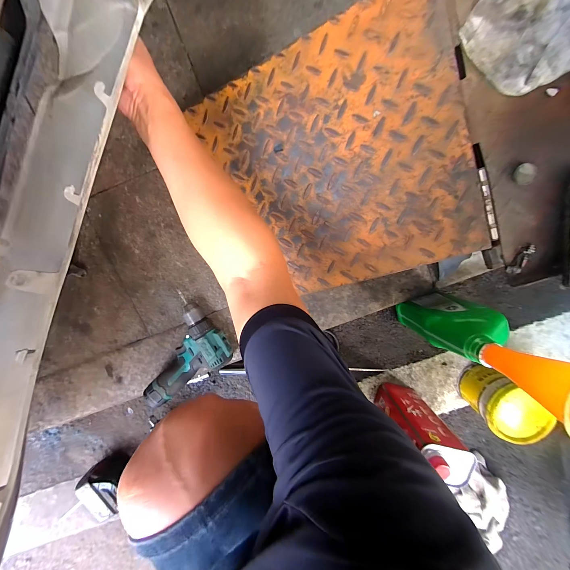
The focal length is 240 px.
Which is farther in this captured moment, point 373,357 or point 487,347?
point 373,357

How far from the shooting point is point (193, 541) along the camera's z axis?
19.5 cm

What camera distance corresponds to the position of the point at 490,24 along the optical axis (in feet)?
0.970

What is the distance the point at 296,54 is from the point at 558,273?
48.1 centimetres

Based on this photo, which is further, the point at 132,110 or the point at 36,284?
the point at 132,110

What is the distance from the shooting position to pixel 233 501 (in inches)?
8.27

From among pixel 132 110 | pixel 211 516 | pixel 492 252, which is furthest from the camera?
pixel 492 252

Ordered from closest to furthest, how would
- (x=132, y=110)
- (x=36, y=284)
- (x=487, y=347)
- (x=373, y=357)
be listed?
(x=36, y=284)
(x=132, y=110)
(x=487, y=347)
(x=373, y=357)

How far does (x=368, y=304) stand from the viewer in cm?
51.6

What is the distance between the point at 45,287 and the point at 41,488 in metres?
0.745

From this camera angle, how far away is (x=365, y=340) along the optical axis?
0.578 meters

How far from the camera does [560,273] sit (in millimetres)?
331

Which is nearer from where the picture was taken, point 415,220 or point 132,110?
point 132,110

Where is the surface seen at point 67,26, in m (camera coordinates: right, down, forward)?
(-0.223, -0.265, 0.249)

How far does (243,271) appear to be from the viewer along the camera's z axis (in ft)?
0.861

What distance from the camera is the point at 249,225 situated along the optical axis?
262mm

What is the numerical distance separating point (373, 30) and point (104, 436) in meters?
0.966

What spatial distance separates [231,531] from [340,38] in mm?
575

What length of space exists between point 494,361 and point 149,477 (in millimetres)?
414

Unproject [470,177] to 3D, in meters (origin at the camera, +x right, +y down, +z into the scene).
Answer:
(0.256, -0.148, 0.334)

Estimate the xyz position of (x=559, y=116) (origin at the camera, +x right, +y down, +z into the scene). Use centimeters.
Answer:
(35.6, -21.9, 31.5)

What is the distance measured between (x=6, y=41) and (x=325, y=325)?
55.5 centimetres

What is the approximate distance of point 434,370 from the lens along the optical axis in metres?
0.578
